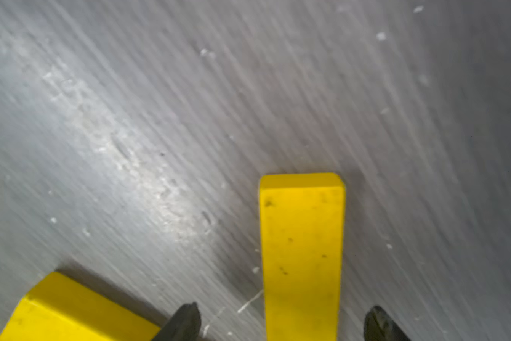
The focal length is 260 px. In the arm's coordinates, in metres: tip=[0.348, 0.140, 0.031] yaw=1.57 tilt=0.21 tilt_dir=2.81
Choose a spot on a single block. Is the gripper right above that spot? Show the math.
Single block: at (300, 277)
Going straight down, the gripper lands at: (294, 311)
Error right in the picture ≈ 0.002 m
Error up in the picture ≈ 0.015 m
Picture right, in the arm's axes = (cos(yaw), sin(yaw)) = (cos(1.57), sin(1.57)) = (0.001, 1.000)
Picture up, in the arm's axes = (-sin(yaw), cos(yaw)) = (-1.000, 0.001)
Move = error right * picture right + error up * picture up = 0.002 * (0.001, 1.000) + 0.015 * (-1.000, 0.001) = (-0.015, 0.002) m
Target = tip + move = (0.348, 0.140) + (-0.015, 0.002) = (0.333, 0.142) m
Length of the move = sqrt((-0.015)^2 + 0.002^2) = 0.015 m
Lined up (within 0.02 m)? 0.015 < 0.02, so yes
